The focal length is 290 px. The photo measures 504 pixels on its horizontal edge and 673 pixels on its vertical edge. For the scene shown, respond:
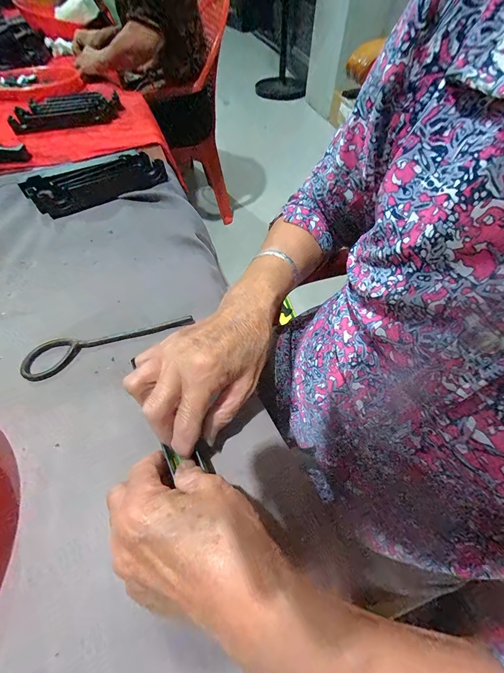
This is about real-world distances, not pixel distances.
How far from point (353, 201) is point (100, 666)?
0.404 metres

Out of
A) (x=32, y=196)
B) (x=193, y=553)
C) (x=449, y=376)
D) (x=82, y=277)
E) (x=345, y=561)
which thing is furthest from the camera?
(x=32, y=196)

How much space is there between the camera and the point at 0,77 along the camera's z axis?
29.83 inches

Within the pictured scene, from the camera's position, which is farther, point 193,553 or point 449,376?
point 449,376

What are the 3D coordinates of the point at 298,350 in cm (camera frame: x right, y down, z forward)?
(6.3, 1.9, 38.9)

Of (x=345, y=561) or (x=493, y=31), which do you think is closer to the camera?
(x=493, y=31)

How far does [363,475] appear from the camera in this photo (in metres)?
0.271

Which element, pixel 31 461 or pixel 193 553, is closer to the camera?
pixel 193 553

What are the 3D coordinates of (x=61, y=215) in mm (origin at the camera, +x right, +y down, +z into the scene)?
(-296, -188, 443)

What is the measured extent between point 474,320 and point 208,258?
12.38 inches

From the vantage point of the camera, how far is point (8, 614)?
0.627 feet

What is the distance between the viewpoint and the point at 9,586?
0.650 ft

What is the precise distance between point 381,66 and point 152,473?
0.335 metres

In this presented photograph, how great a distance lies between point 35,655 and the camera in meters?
0.181

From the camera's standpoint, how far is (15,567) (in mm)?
204

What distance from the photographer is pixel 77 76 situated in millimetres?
832

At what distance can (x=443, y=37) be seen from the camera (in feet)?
0.543

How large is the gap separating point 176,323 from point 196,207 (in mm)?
1306

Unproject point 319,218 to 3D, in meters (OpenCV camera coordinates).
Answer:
(0.077, -0.133, 0.325)

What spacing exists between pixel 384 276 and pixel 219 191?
1310 mm

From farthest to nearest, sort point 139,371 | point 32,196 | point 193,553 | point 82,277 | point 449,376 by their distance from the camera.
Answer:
point 32,196, point 82,277, point 139,371, point 449,376, point 193,553

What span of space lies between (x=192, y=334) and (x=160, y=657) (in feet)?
0.655

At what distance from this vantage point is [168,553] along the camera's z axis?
143mm
